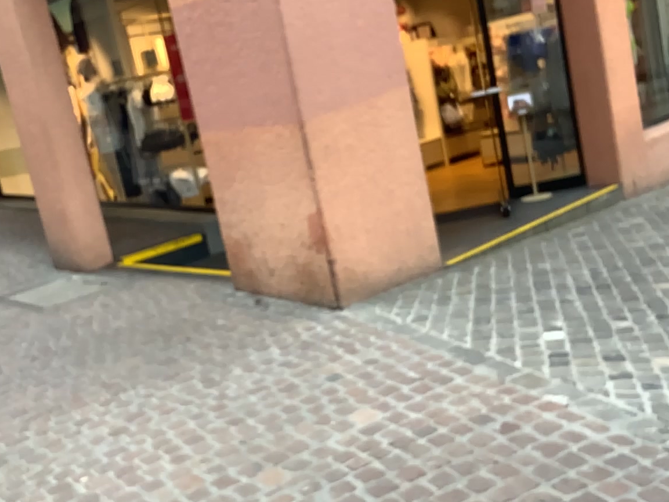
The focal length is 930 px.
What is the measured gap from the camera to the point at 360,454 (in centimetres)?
335

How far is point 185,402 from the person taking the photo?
415 cm

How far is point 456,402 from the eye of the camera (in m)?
3.65

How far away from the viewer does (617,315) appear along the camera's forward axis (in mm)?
4418

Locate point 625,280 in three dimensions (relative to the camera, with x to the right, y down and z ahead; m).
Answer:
(1.54, 0.16, 5.01)

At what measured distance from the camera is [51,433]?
161 inches

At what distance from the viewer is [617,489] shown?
2791 mm

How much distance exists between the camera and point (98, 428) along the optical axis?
4.03 metres

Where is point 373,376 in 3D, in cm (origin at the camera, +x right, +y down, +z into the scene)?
(17, 55, 408)

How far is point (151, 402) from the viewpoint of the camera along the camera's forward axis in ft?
13.8

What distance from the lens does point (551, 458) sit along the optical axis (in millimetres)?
3048
